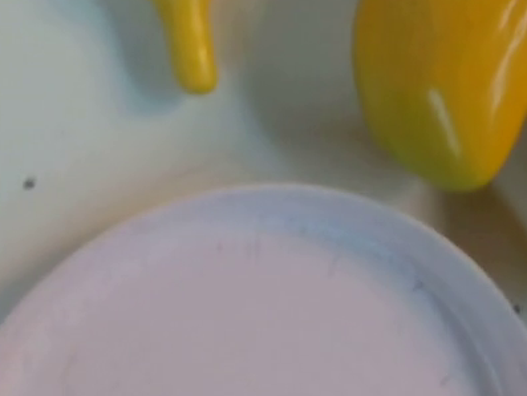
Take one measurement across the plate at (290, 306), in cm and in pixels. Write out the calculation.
Actual size ≈ 14.9 cm
Edge pixels: (19, 306), (510, 306)
Size in pixels = 510 − 19 = 491 px
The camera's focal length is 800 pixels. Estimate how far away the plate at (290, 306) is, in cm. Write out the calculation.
Depth = focal length × actual size ÷ size in pixels = 800 × 14.9 ÷ 491 = 24.3 cm
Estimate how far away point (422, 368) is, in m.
0.262
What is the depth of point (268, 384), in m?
0.255
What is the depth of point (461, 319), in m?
0.261
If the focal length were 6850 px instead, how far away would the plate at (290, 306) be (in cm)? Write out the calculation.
Depth = focal length × actual size ÷ size in pixels = 6850 × 14.9 ÷ 491 = 207.9 cm
